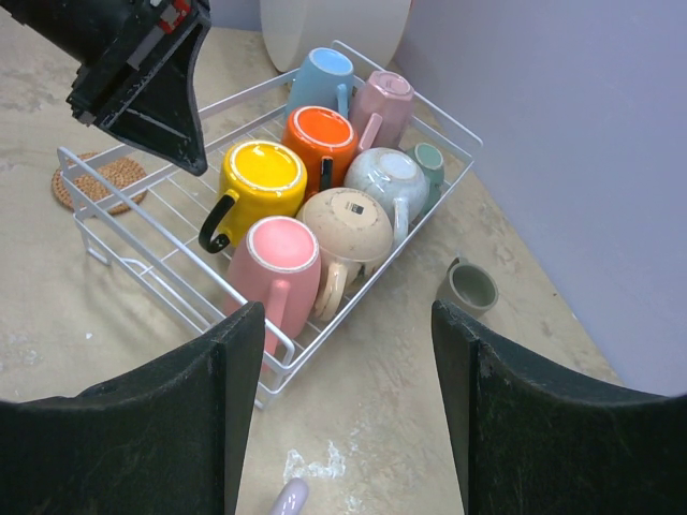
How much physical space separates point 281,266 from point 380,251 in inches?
4.56

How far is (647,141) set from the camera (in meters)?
0.511

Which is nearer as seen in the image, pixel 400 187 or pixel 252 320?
pixel 252 320

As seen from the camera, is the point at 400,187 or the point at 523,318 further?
the point at 523,318

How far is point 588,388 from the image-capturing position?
70 millimetres

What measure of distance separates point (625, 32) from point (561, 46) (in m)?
0.086

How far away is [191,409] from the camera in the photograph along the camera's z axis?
81 mm

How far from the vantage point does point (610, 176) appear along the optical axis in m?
0.555

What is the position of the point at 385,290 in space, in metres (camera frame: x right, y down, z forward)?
(0.044, 0.034, 0.532)

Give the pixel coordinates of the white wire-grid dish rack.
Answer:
(140, 227)

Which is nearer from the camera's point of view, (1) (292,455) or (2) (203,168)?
(2) (203,168)

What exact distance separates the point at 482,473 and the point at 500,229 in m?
0.630

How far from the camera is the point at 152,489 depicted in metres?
0.069

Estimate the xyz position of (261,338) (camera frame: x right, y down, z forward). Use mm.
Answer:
(-30, 25, 142)

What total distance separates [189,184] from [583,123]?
0.536 metres

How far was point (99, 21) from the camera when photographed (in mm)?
226

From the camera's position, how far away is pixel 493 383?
3.38 inches

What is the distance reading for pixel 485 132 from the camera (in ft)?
2.382
